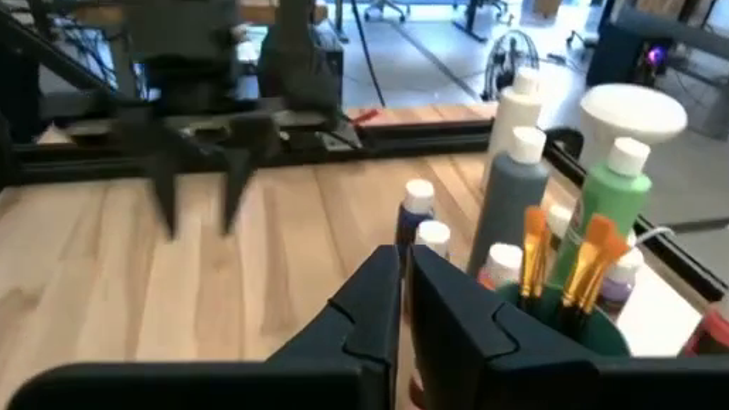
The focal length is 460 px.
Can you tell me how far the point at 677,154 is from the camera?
2585 millimetres

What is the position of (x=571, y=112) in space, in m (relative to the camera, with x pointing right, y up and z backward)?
(1.324, 0.595, -2.913)

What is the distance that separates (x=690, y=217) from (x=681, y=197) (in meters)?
0.18

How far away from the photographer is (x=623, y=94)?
439mm

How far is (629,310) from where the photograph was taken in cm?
44.3

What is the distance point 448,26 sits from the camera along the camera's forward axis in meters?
4.47

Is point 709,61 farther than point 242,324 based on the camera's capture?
Yes

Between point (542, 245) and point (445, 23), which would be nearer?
point (542, 245)

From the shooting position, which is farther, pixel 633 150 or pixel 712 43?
pixel 712 43

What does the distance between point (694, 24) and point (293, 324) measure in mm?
3701

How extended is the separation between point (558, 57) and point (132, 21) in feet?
13.67

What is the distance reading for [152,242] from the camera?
485mm

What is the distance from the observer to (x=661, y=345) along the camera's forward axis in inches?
16.13

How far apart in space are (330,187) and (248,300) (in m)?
0.21

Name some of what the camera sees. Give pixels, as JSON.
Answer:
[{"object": "cup", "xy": [562, 321]}]

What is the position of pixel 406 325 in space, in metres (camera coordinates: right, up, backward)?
(0.038, -0.107, -0.414)

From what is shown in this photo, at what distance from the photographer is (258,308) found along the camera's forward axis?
0.42m

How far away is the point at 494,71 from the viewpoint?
2.41m
